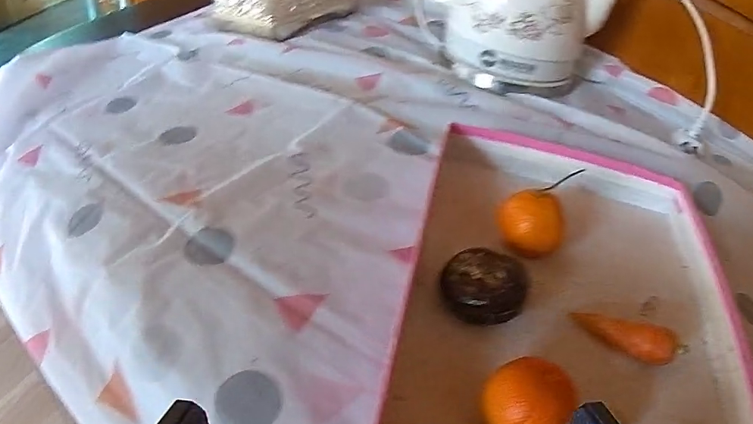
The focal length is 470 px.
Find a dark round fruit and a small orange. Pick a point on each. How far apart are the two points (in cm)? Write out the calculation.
Dark round fruit: at (485, 285), depth: about 21.9 cm
Small orange: at (527, 401), depth: about 16.6 cm
Gap across the image: about 4.3 cm
Depth gap = 21.9 - 16.6 = 5.3 cm
Distance = sqrt(gap across the image^2 + depth gap^2) = sqrt(4.3^2 + 5.3^2) = 6.8 cm
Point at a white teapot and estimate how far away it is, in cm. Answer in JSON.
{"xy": [523, 7], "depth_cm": 37.3}
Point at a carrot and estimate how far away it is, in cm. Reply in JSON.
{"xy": [649, 343], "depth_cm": 20.9}
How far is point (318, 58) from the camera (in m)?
0.442
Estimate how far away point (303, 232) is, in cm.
26.8
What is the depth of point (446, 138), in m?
0.299
